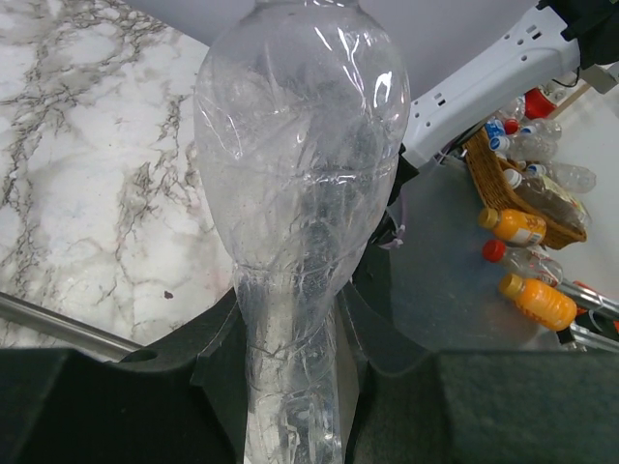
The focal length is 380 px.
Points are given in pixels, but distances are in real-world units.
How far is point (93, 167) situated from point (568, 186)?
98.0cm

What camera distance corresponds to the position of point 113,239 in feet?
1.24

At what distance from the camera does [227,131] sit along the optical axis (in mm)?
99

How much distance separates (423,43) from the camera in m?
0.66

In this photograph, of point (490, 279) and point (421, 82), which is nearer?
point (490, 279)

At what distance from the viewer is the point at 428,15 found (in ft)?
2.06

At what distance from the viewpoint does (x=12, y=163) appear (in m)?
0.37

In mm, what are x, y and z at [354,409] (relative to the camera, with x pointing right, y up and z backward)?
(9, -36, -78)

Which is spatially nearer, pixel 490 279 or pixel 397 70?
pixel 397 70

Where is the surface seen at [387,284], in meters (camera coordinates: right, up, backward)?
(0.105, -0.068, -0.535)

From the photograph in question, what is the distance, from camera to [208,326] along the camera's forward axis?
9.4 cm

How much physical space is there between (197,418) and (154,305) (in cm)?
32.0

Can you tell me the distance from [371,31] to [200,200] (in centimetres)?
38.8

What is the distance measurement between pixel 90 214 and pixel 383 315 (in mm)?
363

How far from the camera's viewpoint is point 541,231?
2.372 ft

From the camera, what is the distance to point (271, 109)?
97 millimetres

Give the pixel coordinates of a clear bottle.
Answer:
(295, 145)

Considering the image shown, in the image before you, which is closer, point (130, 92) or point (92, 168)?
point (92, 168)
